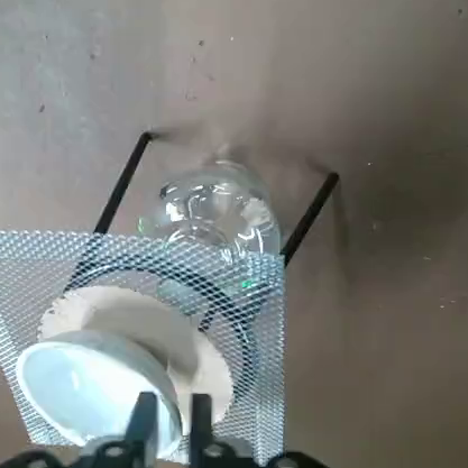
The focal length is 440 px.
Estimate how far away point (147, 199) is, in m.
0.28
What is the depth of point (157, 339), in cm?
16.1
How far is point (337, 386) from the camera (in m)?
0.33
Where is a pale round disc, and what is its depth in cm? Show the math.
Position in the image: (113, 310)
Edges: (63, 295), (229, 404)
Size in the image = √((229 − 63)² + (404 − 295)²) = 199 px
True size ≈ 7.7 cm
Distance = focal length × true size / size in the image = 440 × 7.7 / 199 = 17.0 cm
